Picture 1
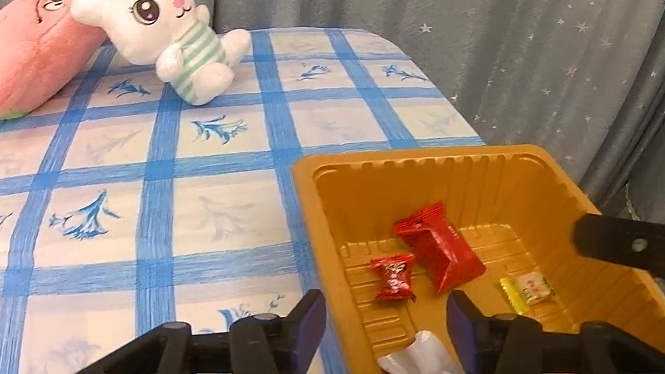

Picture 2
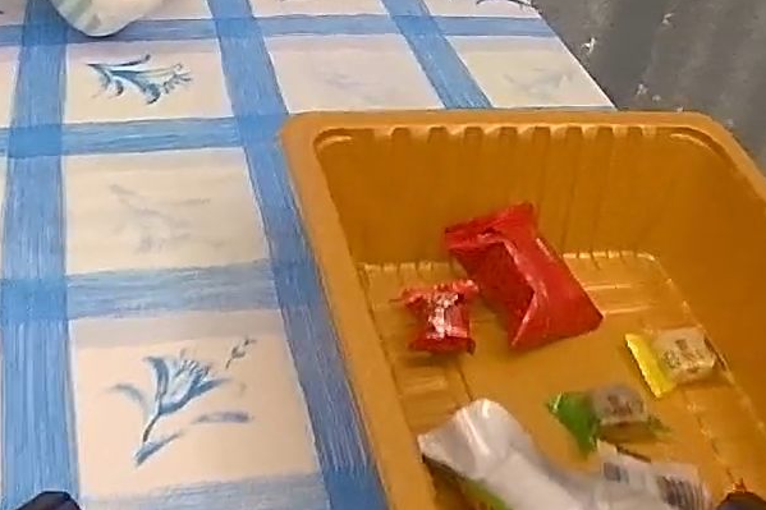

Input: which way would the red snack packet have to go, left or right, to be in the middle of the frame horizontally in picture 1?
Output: left
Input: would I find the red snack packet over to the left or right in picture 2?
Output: right
